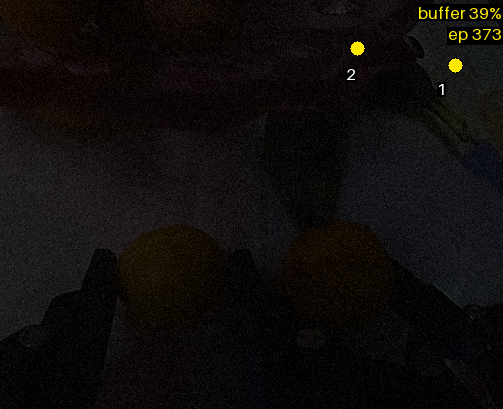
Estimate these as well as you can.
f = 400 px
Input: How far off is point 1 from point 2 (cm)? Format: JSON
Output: {"value_cm": 20.0}
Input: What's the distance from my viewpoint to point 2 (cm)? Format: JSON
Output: {"value_cm": 12.2}
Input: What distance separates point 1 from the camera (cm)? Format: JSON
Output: {"value_cm": 27.0}
